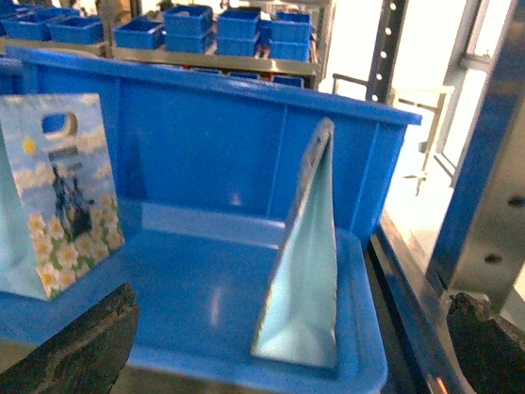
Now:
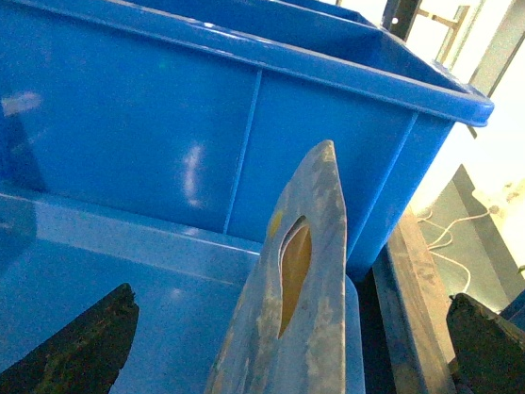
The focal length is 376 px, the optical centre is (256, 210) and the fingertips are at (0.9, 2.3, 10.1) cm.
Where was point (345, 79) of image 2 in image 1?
[335, 107]
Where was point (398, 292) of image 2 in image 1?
[390, 251]
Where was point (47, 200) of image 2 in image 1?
[149, 202]
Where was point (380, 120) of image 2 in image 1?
[358, 131]
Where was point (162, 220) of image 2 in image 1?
[226, 210]
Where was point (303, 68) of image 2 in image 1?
[310, 102]
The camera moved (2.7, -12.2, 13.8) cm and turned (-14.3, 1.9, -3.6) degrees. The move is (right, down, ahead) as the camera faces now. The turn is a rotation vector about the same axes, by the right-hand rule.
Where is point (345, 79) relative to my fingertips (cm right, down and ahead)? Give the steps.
Same point in image 1: (335, 107)
Lens distortion: small
Without the rotation = (335, 107) rotated by (14.3, -1.9, 3.6) degrees = (340, 3)
Shift in y = 3 − 79 = -76 px
Pixels from centre = 3 − 210 = -207 px
Depth = (focal length × move down − pixels from centre × move ahead) ÷ shift = (376 × (-12.2) − (-207) × 13.8) ÷ (-76) = (-4587.2 − (-2856.6)) ÷ (-76) = -1730.6 ÷ (-76) = 22.8 cm
Right of the camera = (x − centre x) × depth ÷ focal length = (345 − 256) × 22.8 ÷ 376 = 5.4 cm
Down from the camera = (y − centre y) × depth ÷ focal length = (79 − 210) × 22.8 ÷ 376 = -7.9 cm
Offset = (right, down, depth) − fingertips = (5.4, -7.9, 22.8) − (0.9, 2.3, 10.1) = (4.5, -10.2, 12.7) cm
If I closed now, would that point be between the fingertips? no
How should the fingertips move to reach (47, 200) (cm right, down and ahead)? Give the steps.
Same point in image 1: (149, 202)
Lens distortion: small
Without the rotation = (149, 202) rotated by (14.3, -1.9, 3.6) degrees = (135, 97)
Shift in y = 97 − 200 = -103 px
Pixels from centre = 97 − 210 = -113 px
Depth = (focal length × move down − pixels from centre × move ahead) ÷ shift = (376 × (-12.2) − (-113) × 13.8) ÷ (-103) = (-4587.2 − (-1559.4)) ÷ (-103) = -3027.8 ÷ (-103) = 29.4 cm
Right of the camera ≈ -16.5 cm
Down from the camera ≈ -0.8 cm
Offset = (right, down, depth) − fingertips = (-16.5, -0.8, 29.4) − (0.9, 2.3, 10.1) = (-17.4, -3.1, 19.3) cm
If I closed now, would that point be between the fingertips? no
